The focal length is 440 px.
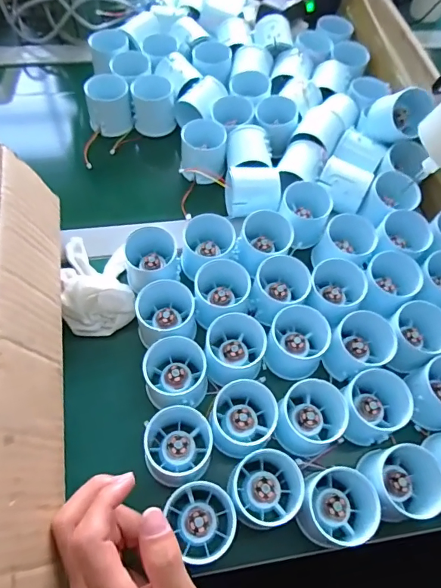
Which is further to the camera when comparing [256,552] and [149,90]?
[149,90]

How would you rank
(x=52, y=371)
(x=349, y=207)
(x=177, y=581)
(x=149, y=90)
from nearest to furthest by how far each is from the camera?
(x=177, y=581)
(x=52, y=371)
(x=349, y=207)
(x=149, y=90)

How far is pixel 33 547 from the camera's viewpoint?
0.864 feet

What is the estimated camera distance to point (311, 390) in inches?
15.31

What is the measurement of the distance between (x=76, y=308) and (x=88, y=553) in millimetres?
214

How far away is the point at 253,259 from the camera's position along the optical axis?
0.431 metres

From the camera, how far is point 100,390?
405 millimetres

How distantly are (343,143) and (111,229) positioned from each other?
0.943 feet

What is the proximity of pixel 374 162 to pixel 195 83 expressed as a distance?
0.804 feet

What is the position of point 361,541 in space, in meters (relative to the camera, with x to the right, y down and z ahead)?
(0.100, 0.176, 0.310)

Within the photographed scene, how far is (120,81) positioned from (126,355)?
0.346m

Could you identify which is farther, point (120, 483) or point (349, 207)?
point (349, 207)

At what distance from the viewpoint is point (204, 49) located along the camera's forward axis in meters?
0.580

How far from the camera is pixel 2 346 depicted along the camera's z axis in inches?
11.38

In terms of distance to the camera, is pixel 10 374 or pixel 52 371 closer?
pixel 10 374

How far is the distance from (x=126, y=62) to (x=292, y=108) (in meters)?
0.237

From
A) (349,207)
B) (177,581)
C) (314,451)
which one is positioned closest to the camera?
(177,581)

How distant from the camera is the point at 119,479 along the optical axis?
0.289 meters

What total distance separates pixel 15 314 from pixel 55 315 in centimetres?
5.3

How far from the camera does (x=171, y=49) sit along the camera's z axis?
585 mm

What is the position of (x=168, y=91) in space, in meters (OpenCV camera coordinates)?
(-0.065, -0.253, 0.545)

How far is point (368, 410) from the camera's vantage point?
369mm

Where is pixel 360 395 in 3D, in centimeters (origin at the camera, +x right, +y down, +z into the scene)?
(12.4, 9.0, 38.8)
